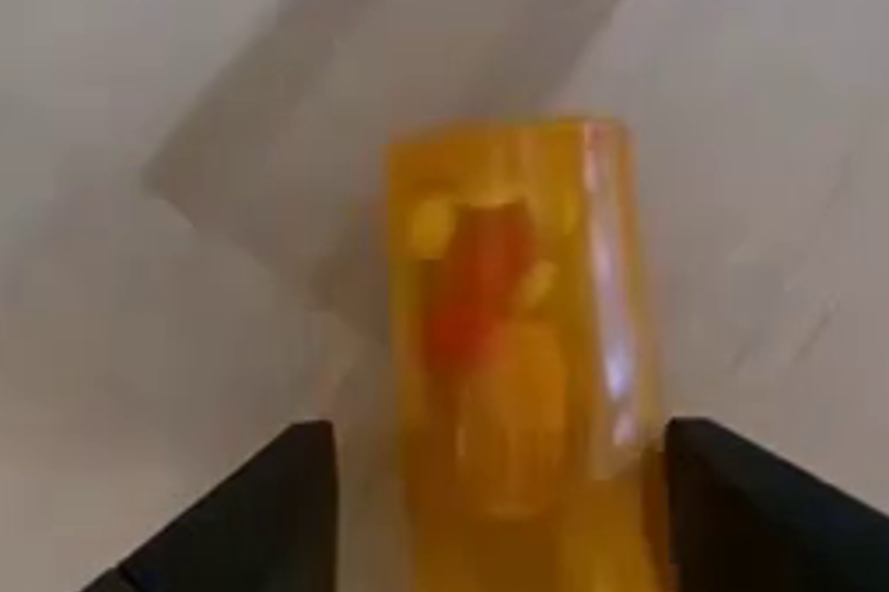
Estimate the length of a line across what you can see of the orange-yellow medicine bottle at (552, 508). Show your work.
Physical size ≈ 2.3 cm
Endpoints: (411, 528), (661, 493)
Apparent size = sqrt((661 - 411)^2 + (528 - 493)^2) = 252 px
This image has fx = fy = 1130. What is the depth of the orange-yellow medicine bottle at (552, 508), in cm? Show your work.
Distance = focal length * physical size / apparent size = 1130 * 2.3 / 252 = 10.3 cm
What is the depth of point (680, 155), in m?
0.112
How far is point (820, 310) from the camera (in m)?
0.112
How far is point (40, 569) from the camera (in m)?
0.113
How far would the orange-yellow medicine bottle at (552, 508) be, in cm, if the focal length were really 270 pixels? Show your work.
Distance = focal length * physical size / apparent size = 270 * 2.3 / 252 = 2.5 cm
